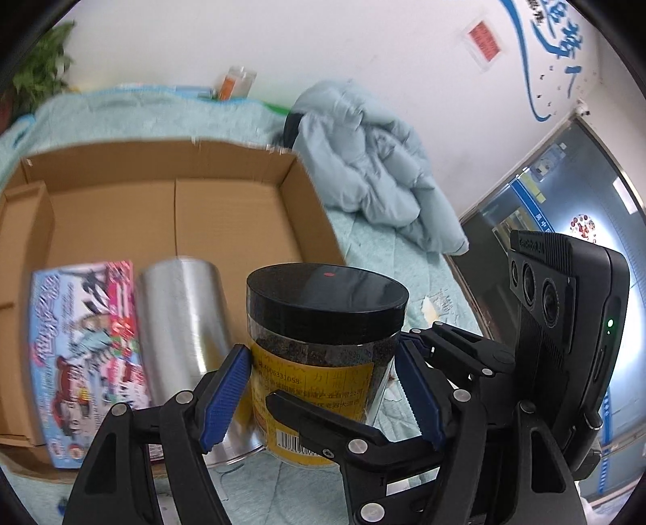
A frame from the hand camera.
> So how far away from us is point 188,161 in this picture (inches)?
11.2 inches.
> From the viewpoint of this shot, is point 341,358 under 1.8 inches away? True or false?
False.
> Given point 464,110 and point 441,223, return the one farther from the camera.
Point 464,110.
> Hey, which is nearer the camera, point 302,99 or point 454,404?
Point 454,404.
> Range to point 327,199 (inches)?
17.0 inches.
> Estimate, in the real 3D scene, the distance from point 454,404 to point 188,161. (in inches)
15.0 inches.
